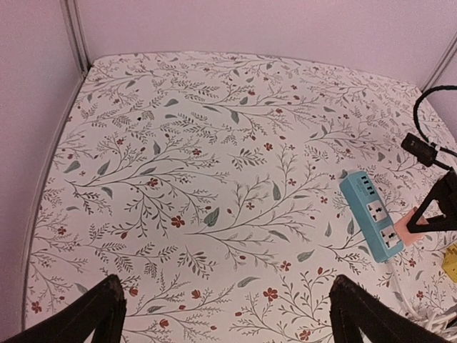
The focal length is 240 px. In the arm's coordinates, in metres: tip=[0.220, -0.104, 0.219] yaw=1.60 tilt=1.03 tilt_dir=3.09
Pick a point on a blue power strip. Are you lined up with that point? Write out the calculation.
Blue power strip: at (375, 221)
Spot straight below the gripper: (205, 305)
Error right in the image ≈ 0.262 m
Error up in the image ≈ 0.107 m
Image right, in the arm's axes = (cos(yaw), sin(yaw)) = (cos(1.60), sin(1.60)) = (-0.029, 1.000)
Image up, in the arm's axes = (-sin(yaw), cos(yaw)) = (-1.000, -0.029)
Move = error right * image right + error up * image up = 0.262 * (-0.029, 1.000) + 0.107 * (-1.000, -0.029) = (-0.115, 0.259) m
Goal = tip + move = (0.220, -0.104) + (-0.115, 0.259) = (0.105, 0.155) m
Length of the move = sqrt((-0.115)^2 + 0.259^2) = 0.283 m
Lined up (within 0.02 m)? 0.283 >= 0.02, so no
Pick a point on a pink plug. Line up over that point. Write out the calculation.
Pink plug: at (408, 237)
Spot straight below the gripper: (205, 305)
Error right in the image ≈ 0.279 m
Error up in the image ≈ 0.061 m
Image right, in the arm's axes = (cos(yaw), sin(yaw)) = (cos(1.60), sin(1.60)) = (-0.029, 1.000)
Image up, in the arm's axes = (-sin(yaw), cos(yaw)) = (-1.000, -0.029)
Move = error right * image right + error up * image up = 0.279 * (-0.029, 1.000) + 0.061 * (-1.000, -0.029) = (-0.069, 0.277) m
Goal = tip + move = (0.220, -0.104) + (-0.069, 0.277) = (0.151, 0.173) m
Length of the move = sqrt((-0.069)^2 + 0.277^2) = 0.285 m
Lined up before the move (within 0.02 m)? 0.285 >= 0.02, so no
